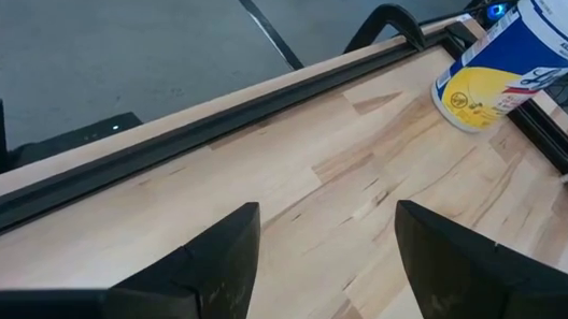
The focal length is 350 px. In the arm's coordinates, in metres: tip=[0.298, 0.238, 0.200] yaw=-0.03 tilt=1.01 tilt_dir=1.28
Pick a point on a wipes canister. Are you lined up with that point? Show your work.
Wipes canister: pixel (564, 22)
Going straight down, the gripper lands at: (212, 316)
Gap right in the picture ≈ 0.313 m
Gap up in the picture ≈ 0.288 m
Picture right, in the arm's axes = (cos(yaw), sin(yaw)) = (cos(-0.03), sin(-0.03)) = (1.000, -0.030)
Picture up, in the arm's axes = (-sin(yaw), cos(yaw)) = (0.030, 1.000)
Move = gap right × picture right + gap up × picture up = 0.313 × (1.000, -0.030) + 0.288 × (0.030, 1.000) = (0.322, 0.279) m
Target = tip + move = (0.298, 0.238) + (0.322, 0.279) = (0.620, 0.517) m
Length of the move = √(0.322² + 0.279²) = 0.426 m
Lined up (within 0.02 m)? 0.426 ≥ 0.02, so no
